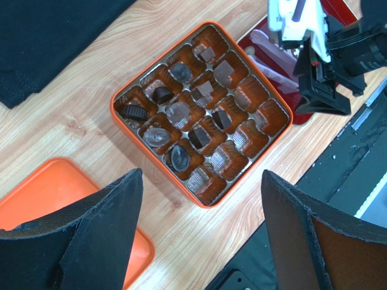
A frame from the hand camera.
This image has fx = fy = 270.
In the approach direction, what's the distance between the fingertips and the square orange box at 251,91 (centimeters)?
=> Looks like 22.2 cm.
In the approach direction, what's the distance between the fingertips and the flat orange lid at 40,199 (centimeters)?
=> Looks like 7.5 cm.
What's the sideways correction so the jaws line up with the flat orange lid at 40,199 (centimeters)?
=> For the flat orange lid at 40,199: 20.1 cm to the left.
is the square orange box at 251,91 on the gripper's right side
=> Yes.
